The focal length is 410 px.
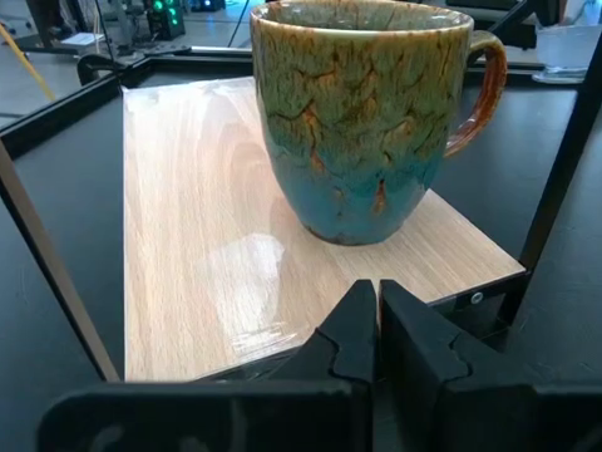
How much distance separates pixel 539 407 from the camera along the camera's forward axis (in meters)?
0.033

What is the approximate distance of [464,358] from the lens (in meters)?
0.061

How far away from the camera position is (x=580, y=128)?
164 mm

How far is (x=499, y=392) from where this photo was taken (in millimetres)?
40

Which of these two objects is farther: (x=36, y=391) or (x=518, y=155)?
(x=518, y=155)

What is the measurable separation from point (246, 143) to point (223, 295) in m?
0.181

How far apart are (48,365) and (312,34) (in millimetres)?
226

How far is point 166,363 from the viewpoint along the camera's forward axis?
0.578 feet

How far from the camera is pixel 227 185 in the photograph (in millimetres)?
296

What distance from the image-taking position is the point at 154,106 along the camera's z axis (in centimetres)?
43.6

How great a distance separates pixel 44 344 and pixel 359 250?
194mm

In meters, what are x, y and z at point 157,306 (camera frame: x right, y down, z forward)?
(-0.069, 0.039, 0.203)

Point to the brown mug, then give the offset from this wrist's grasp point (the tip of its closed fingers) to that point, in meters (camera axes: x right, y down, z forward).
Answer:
(368, 119), offset (0.008, -0.064, 0.060)

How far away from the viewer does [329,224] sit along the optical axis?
216mm

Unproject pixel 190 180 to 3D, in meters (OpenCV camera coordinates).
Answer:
(-0.080, -0.033, 0.304)

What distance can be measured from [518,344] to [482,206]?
155mm

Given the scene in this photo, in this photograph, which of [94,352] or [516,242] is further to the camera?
[516,242]

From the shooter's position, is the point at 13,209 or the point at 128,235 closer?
the point at 13,209
